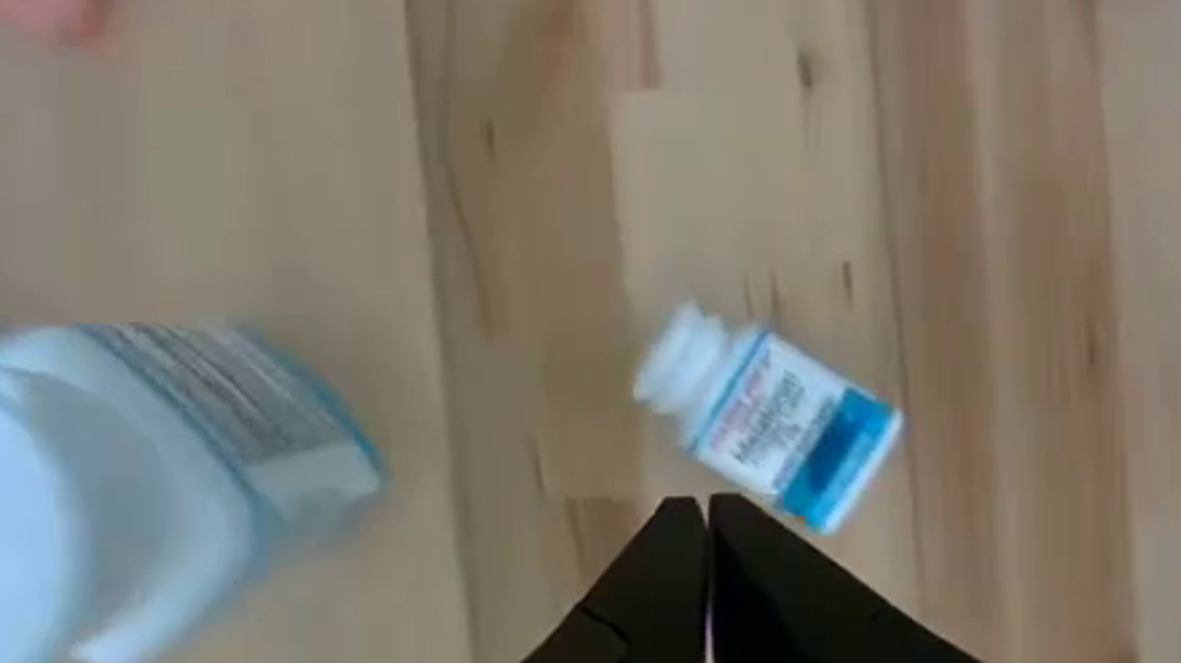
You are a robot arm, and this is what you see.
- If the robot kept only the left half of the image, would the white bottle at pixel column 782, row 425 still be visible?
Options: no | yes
- no
- Left or right: which direction should I push the white bottle at pixel column 782, row 425 to widen its gap from the photo's centre line?
Options: right | left
- right
